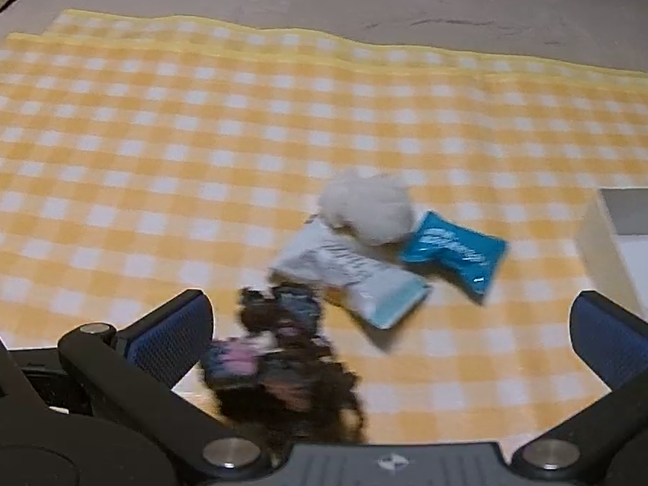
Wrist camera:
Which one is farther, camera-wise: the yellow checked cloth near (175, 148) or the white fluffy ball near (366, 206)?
The yellow checked cloth.

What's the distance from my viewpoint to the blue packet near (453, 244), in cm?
37.7 cm.

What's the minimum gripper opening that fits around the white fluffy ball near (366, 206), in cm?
4.9 cm.

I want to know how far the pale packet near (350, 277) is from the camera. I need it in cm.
33.0 cm.

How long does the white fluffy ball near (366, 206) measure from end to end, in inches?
2.8 in.

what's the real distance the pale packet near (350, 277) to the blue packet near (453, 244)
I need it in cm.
8.5 cm.

